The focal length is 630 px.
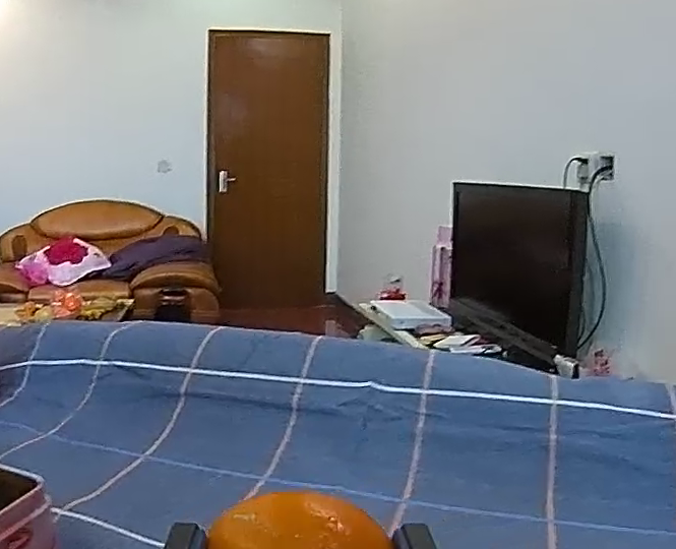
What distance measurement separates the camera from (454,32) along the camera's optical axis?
2564 millimetres

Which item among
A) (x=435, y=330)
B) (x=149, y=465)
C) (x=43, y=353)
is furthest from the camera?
(x=435, y=330)

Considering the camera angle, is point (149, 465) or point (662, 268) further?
point (662, 268)

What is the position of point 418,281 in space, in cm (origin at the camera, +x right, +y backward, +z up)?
(39.2, -304.9, -2.8)

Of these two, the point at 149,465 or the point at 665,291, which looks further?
the point at 665,291

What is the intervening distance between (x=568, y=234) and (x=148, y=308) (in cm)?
224.5

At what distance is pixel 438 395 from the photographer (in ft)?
1.33

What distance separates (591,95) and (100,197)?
337.7cm

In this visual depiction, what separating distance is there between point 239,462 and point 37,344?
0.26 metres

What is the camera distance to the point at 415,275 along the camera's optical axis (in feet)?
10.12

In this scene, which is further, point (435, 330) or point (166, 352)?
point (435, 330)

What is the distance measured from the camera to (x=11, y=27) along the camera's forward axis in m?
3.80

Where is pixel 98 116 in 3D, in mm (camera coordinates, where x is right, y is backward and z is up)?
(-1630, -4037, 1147)

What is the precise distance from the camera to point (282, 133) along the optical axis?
442.0 centimetres

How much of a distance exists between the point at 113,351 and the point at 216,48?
163.49 inches

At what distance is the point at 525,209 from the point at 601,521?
1.54m

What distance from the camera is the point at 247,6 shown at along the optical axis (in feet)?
13.90

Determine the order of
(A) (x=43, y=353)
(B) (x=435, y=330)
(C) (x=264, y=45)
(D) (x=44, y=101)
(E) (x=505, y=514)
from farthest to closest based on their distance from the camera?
(C) (x=264, y=45) → (D) (x=44, y=101) → (B) (x=435, y=330) → (A) (x=43, y=353) → (E) (x=505, y=514)

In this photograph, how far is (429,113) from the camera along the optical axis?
2.87 meters

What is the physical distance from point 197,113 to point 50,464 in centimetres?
414.3

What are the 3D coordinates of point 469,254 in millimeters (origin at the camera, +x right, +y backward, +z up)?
(448, -2116, 74)

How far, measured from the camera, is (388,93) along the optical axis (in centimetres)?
345.3

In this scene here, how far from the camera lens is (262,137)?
438.5 centimetres
